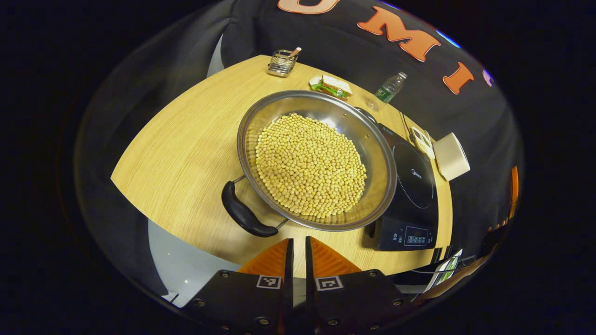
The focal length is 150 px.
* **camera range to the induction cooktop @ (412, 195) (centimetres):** 25
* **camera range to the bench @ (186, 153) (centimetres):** 20
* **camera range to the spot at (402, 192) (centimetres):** 24
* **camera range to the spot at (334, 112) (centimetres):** 25
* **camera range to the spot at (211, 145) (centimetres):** 22
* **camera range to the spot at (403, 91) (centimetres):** 52
